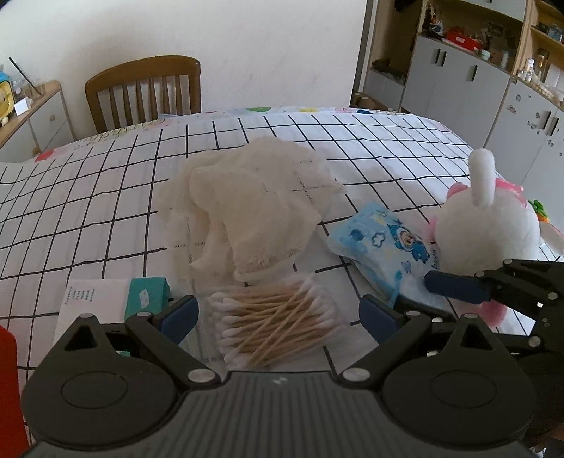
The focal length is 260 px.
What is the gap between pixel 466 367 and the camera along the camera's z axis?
0.169ft

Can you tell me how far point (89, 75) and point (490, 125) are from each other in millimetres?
2370

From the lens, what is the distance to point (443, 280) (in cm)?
16.7

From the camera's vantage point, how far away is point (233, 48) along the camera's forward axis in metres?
0.819

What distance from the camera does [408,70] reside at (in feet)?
6.238

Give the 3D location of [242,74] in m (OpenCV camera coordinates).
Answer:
(-0.149, -0.644, 0.918)

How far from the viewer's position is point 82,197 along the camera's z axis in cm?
23.5

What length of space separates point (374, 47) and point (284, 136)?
114.24 inches

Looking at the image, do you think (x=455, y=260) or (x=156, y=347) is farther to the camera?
(x=455, y=260)

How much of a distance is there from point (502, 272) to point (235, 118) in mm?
373

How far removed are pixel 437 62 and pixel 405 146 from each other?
2114 millimetres

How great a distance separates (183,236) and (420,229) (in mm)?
217

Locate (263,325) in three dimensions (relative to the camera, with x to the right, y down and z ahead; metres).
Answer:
(-0.009, 0.051, 0.142)

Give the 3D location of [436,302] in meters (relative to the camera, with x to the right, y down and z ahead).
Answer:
(0.123, 0.053, 0.175)

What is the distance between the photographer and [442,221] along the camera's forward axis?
19.1cm

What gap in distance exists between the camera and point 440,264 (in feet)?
0.651

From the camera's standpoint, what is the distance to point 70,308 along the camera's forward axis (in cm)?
13.3

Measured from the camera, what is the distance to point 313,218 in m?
0.203

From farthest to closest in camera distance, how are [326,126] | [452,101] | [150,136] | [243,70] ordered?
[452,101]
[243,70]
[326,126]
[150,136]

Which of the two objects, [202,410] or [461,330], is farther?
[461,330]

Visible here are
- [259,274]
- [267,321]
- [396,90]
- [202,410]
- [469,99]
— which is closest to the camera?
[202,410]

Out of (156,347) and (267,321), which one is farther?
(267,321)

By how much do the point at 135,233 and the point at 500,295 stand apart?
0.949 feet
